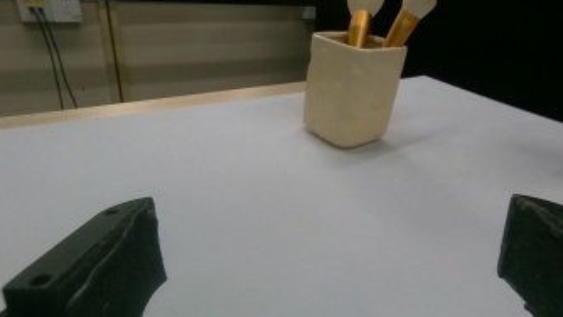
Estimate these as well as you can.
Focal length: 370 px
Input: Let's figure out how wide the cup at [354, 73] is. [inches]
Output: Something like 3.7 in.
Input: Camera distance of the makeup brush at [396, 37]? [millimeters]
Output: 378 mm.
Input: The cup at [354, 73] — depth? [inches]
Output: Maybe 13.9 in.
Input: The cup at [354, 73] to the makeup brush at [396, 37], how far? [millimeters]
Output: About 70 mm, straight-line.
